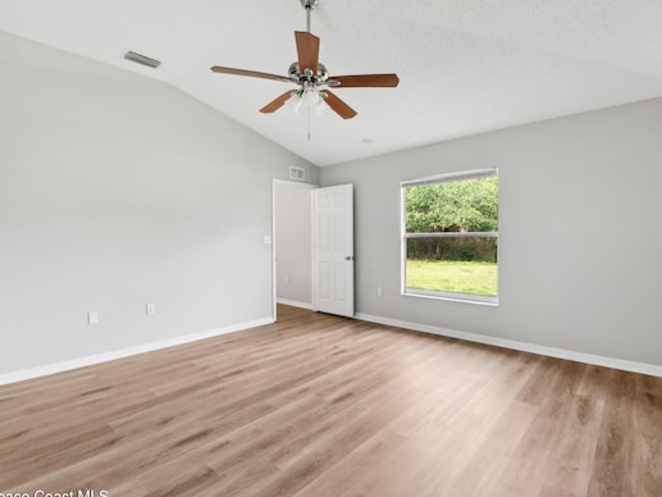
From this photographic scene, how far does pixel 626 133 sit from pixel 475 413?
9.48 feet

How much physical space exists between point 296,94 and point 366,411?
242cm

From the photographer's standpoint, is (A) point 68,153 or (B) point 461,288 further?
(B) point 461,288

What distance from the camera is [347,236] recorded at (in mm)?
5403

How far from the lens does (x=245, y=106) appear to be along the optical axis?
4.34 m

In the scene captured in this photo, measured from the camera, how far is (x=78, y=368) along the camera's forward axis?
3.50 meters

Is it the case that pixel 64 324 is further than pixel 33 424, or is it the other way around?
pixel 64 324

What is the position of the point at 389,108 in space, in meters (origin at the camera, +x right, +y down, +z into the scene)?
(0.67, -1.56, 3.75)

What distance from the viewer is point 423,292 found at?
4.75 m

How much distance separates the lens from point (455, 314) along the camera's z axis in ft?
14.0

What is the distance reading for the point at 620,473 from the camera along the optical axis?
1.73 metres

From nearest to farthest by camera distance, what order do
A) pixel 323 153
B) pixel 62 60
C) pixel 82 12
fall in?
pixel 82 12
pixel 62 60
pixel 323 153

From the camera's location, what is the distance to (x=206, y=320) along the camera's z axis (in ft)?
14.8

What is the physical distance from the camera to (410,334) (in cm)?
444

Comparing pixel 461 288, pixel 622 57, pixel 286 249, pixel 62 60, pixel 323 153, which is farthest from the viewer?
pixel 286 249

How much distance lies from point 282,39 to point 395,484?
11.2 ft

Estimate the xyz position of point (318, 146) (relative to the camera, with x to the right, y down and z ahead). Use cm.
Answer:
(-18, -153, 510)

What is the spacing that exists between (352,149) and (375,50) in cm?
211

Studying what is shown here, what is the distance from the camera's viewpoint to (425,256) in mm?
4670

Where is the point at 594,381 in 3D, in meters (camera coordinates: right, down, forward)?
(2.31, 1.15, 2.86)

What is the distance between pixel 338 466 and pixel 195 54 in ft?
12.6

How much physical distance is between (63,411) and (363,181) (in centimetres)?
432

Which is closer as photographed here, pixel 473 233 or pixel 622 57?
pixel 622 57
